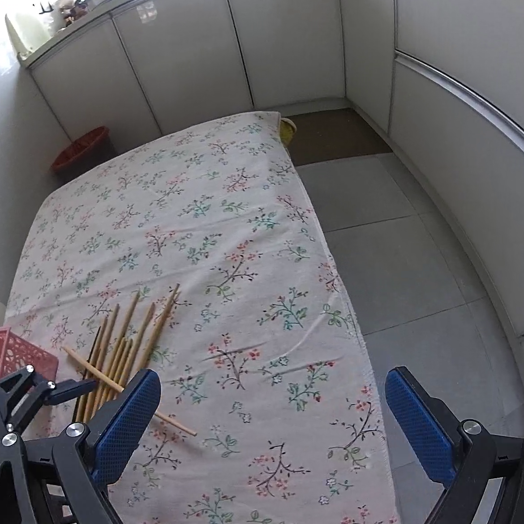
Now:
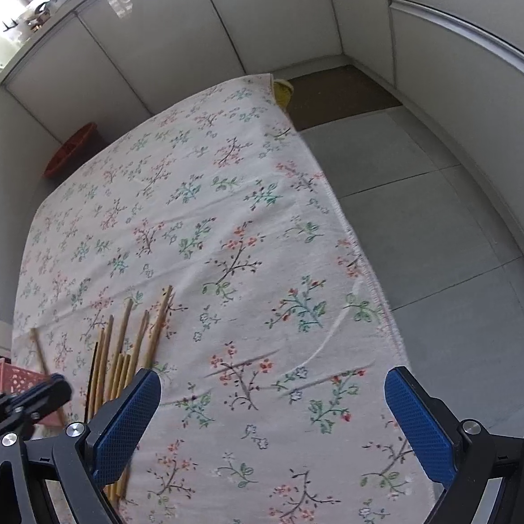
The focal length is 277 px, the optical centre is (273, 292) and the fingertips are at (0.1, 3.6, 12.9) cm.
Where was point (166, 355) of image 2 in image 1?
[168, 341]
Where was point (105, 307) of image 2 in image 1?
[111, 297]
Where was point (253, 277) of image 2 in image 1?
[249, 285]
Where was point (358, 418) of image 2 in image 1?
[327, 400]
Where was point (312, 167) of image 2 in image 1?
[305, 203]
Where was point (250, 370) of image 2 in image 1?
[241, 357]
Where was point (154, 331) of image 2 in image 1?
[159, 321]
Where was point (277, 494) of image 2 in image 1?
[255, 463]
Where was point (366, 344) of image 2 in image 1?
[336, 342]
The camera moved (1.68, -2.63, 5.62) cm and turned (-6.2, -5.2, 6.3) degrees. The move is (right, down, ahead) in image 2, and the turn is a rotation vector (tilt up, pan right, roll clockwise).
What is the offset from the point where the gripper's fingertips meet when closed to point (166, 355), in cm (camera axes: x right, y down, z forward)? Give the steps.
Match in image 1: (168, 341)
Lens distortion: small
Corrected for the turn = (168, 341) rotated by (6.2, 5.2, -6.3) degrees = (201, 319)
Shift in y = 319 - 355 = -36 px
Pixels from centre = 319 - 292 = 27 px
Depth = (focal length * move down - pixels from centre * move ahead) / shift = (277 * (-2.63) - 27 * 5.62) / (-36) = (-728.51 - 151.74) / (-36) = -880.25 / (-36) = 24.5 cm
Right of the camera: about -10.2 cm
Down from the camera: about 6.0 cm
Offset = (right, down, depth) - fingertips = (-10.2, 6.0, 24.5) - (0.1, 3.6, 12.9) = (-10.3, 2.4, 11.6) cm
Between the fingers? no
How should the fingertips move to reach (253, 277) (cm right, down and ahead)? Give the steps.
Match in image 1: (249, 285)
Lens distortion: small
Corrected for the turn = (249, 285) rotated by (6.2, 5.2, -6.3) degrees = (272, 256)
Shift in y = 256 - 277 = -21 px
Pixels from centre = 256 - 292 = -36 px
Depth = (focal length * move down - pixels from centre * move ahead) / shift = (277 * (-2.63) - (-36) * 5.62) / (-21) = (-728.51 - (-202.32)) / (-21) = -526.19 / (-21) = 25.1 cm
Right of the camera = (x - centre x) * depth / focal length = (253 - 273) * 25.1 / 277 = -1.8 cm
Down from the camera = (y - centre y) * depth / focal length = (277 - 292) * 25.1 / 277 = -1.4 cm
Offset = (right, down, depth) - fingertips = (-1.8, -1.4, 25.1) - (0.1, 3.6, 12.9) = (-1.9, -5.0, 12.2) cm
Between the fingers? no
